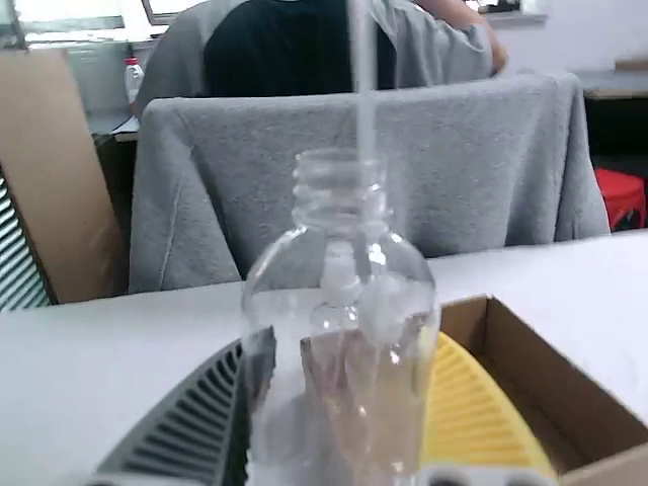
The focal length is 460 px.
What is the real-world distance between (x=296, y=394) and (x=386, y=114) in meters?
0.398

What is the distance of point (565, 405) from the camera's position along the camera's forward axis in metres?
0.299

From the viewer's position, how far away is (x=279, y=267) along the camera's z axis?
0.300 feet

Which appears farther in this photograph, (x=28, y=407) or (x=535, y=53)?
(x=535, y=53)

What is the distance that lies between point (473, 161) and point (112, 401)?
0.404 metres

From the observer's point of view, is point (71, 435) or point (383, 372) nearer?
point (383, 372)

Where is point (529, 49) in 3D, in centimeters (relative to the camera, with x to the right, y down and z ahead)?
(97.2, -93.2, 218.5)

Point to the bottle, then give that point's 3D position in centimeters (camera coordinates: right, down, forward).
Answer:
(339, 305), at (0.3, 1.2, 8.7)

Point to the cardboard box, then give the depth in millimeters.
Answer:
(527, 354), 329 millimeters

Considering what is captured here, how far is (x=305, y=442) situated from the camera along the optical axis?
92mm

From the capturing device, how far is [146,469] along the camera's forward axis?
7.5 centimetres

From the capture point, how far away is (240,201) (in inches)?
19.03

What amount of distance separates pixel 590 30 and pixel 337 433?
2.612 metres

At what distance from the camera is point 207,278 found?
1.679 ft

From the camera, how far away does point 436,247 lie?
20.83 inches

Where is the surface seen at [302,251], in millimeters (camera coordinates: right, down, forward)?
(-4, 1, 89)

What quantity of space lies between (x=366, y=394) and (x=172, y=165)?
42.1 centimetres

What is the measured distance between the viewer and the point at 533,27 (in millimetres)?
2147

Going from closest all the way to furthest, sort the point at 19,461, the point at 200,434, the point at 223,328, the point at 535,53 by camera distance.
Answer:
the point at 200,434 < the point at 19,461 < the point at 223,328 < the point at 535,53
